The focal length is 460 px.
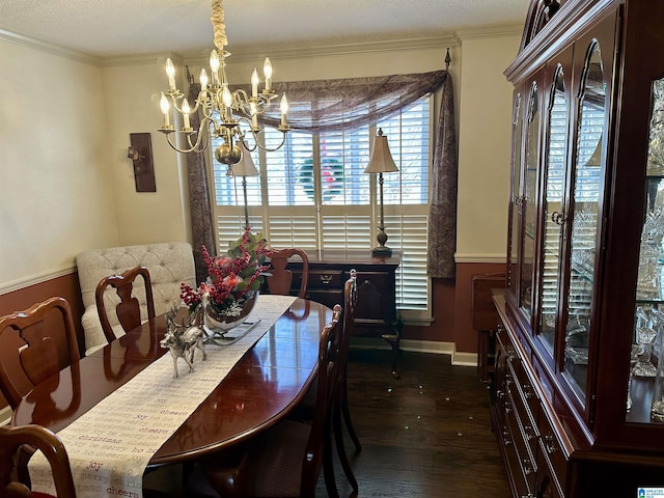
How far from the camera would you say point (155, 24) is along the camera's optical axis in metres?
2.87

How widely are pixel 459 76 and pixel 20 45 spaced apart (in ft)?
9.78

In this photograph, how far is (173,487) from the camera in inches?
90.7

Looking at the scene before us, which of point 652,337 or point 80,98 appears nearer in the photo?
point 652,337

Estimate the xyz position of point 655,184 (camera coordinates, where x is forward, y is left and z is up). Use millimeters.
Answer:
(1161, -814, 163)

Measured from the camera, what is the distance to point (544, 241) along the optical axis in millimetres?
1808

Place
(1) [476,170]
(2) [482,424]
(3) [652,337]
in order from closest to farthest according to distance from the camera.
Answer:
(3) [652,337]
(2) [482,424]
(1) [476,170]

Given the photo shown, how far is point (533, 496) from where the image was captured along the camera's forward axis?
169 cm

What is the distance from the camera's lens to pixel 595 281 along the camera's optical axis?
1194 millimetres

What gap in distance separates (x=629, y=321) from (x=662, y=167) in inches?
15.7

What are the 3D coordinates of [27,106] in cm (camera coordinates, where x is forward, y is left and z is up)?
(305, 202, 95)

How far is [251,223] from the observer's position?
3.89 meters

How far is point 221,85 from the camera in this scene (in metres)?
2.08

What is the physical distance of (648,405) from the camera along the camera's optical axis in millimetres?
1266

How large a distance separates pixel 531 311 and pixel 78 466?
1723mm

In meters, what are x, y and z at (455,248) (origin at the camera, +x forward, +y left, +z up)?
(3.50, -0.94, 0.00)

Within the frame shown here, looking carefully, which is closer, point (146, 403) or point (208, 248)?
point (146, 403)

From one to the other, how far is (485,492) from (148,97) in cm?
355

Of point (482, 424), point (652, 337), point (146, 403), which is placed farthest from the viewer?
point (482, 424)

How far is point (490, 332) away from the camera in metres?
3.14

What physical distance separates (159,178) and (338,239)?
155 centimetres

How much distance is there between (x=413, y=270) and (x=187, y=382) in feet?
7.56
